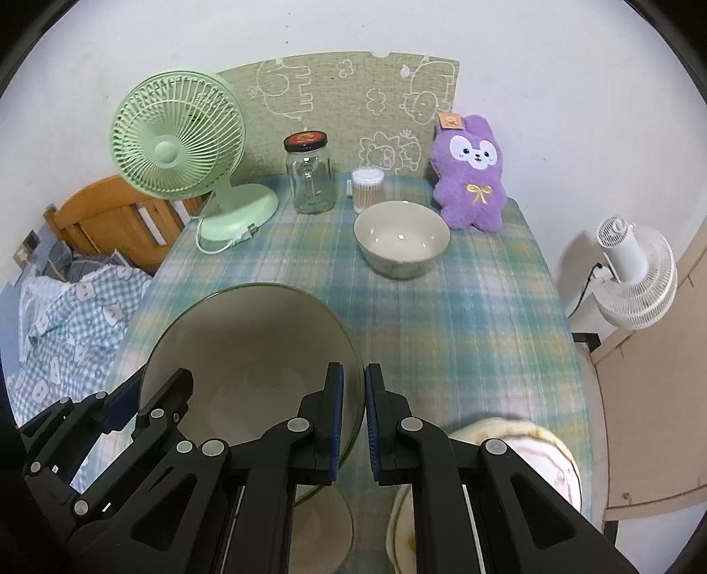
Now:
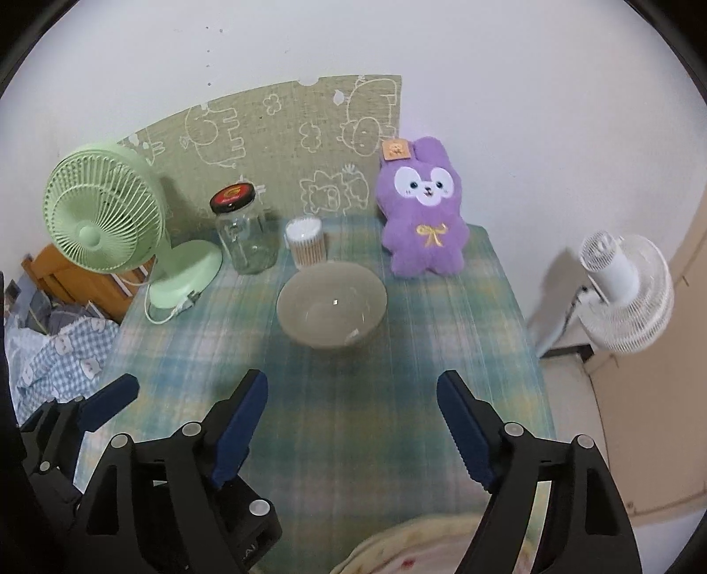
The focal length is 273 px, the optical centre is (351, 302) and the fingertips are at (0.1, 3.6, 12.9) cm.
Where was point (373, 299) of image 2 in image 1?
[437, 232]
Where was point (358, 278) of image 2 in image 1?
[422, 217]
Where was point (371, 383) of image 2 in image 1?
[430, 307]
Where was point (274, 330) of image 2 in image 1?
[338, 260]
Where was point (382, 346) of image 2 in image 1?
[438, 278]
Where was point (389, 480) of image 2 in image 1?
[451, 391]
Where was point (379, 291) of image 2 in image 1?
[442, 226]
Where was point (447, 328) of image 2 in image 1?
[490, 271]
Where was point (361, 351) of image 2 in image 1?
[420, 280]
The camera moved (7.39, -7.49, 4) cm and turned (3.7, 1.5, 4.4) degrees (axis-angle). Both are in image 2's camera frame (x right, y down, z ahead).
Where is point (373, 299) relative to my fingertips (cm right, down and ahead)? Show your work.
Same point in image 1: (437, 232)
Lens distortion: too large to triangulate
Depth ≈ 31.7 cm
Right of the camera = (x - centre x) × depth / focal length = (373 - 351) × 31.7 / 273 = 2.6 cm
Down from the camera = (y - centre y) × depth / focal length = (299 - 302) × 31.7 / 273 = -0.3 cm
From the fingertips = (right, down, depth) - fingertips = (2.6, -0.3, 31.7) - (0.1, 3.6, 12.9) = (2.5, -3.9, 18.8) cm
Between the fingers? no
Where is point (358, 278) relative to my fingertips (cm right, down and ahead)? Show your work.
Same point in image 1: (422, 217)
Lens distortion: too large to triangulate
Depth ≈ 33.7 cm
Right of the camera = (x - centre x) × depth / focal length = (358 - 351) × 33.7 / 273 = 0.9 cm
Down from the camera = (y - centre y) × depth / focal length = (278 - 302) × 33.7 / 273 = -3.0 cm
From the fingertips = (right, down, depth) - fingertips = (0.9, -3.0, 33.7) - (0.1, 3.6, 12.9) = (0.8, -6.6, 20.8) cm
Between the fingers? no
